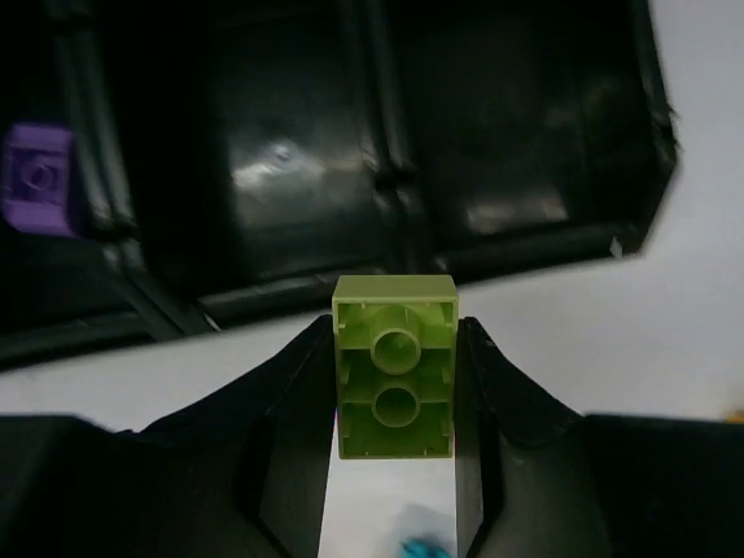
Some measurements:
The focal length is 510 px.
Operator: If a person carried the purple brick at 36,179 to the lime green brick at 395,367, would they be moving it farther from the camera or closer to the camera?
Robot: closer
Operator: To reach the lime green brick at 395,367, which way would the purple brick at 36,179 need to slide across the image, right or left?
Robot: right
Operator: Does the purple brick at 36,179 need to move down or up in the image so that it reaches the lime green brick at 395,367?
Robot: down
